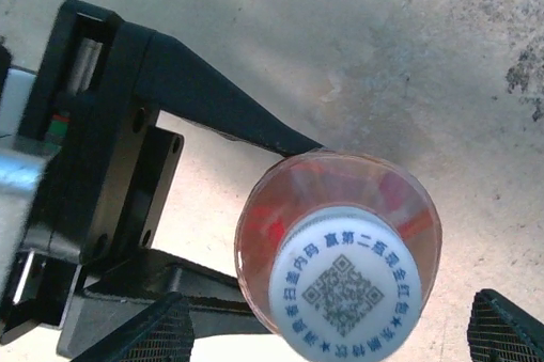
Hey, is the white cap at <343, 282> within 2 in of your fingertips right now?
yes
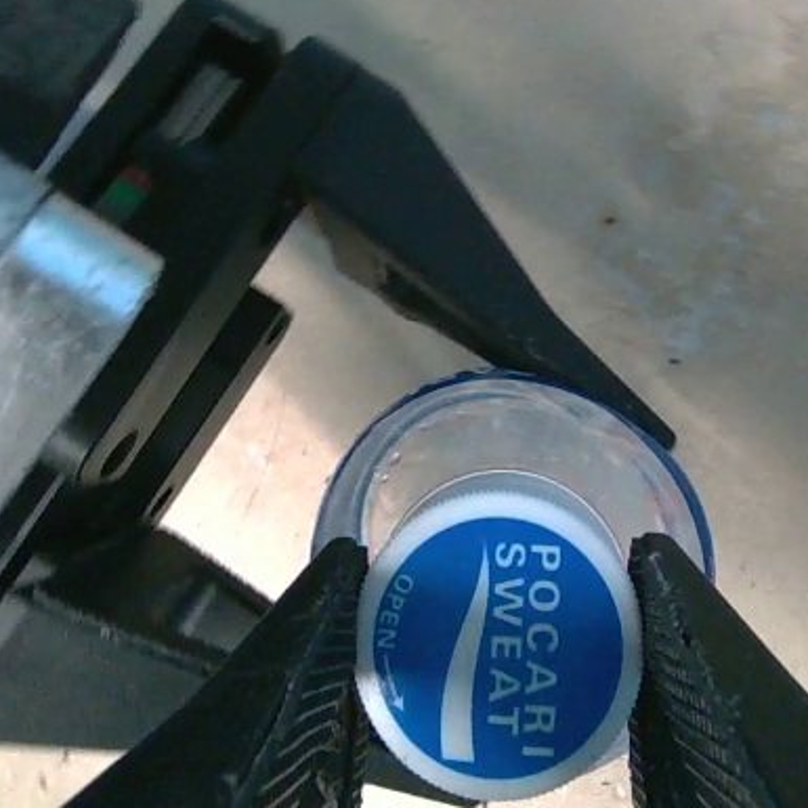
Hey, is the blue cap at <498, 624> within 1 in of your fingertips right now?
yes
